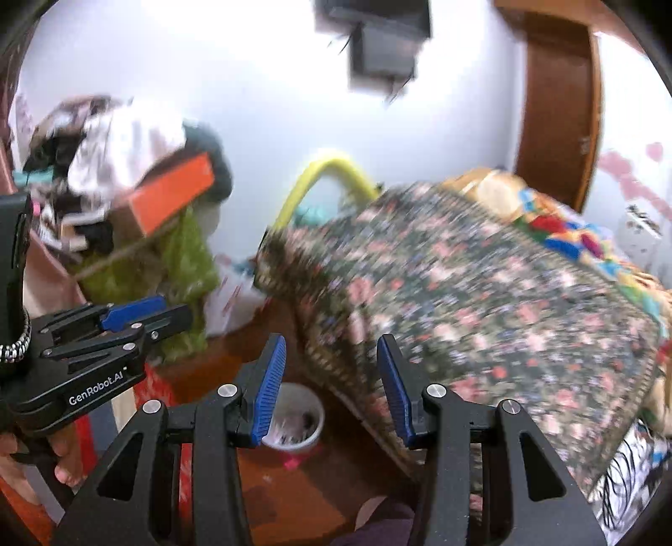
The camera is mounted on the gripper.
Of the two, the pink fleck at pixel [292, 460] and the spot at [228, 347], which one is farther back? the spot at [228, 347]
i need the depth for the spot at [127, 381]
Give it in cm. 7.7 cm
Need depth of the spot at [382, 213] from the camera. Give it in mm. 722 mm
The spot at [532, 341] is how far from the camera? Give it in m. 0.371 m
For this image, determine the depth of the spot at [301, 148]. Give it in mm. 1097 mm
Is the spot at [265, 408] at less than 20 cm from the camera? yes
